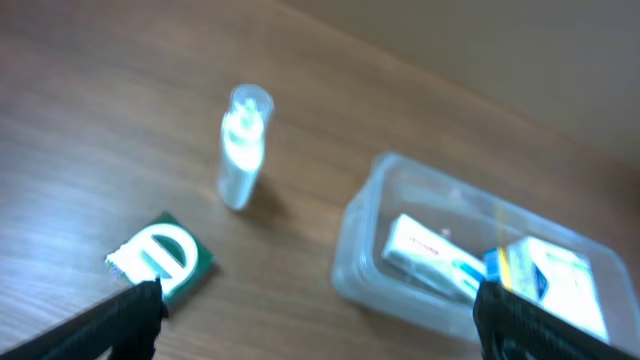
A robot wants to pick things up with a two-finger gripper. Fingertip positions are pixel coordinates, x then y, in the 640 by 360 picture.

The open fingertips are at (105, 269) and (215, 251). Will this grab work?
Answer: Yes

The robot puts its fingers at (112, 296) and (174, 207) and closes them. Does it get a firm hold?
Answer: Yes

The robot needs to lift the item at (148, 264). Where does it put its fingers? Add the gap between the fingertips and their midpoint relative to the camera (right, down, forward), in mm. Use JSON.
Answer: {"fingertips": [[131, 230], [200, 297]], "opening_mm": 87, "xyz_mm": [-139, 74, 289]}

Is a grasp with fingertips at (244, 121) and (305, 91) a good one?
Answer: No

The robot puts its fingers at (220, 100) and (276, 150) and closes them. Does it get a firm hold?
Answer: Yes

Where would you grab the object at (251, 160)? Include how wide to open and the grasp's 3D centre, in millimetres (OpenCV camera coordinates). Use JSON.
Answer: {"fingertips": [[202, 139], [290, 125]], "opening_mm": 74, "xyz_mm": [-58, -40, 263]}

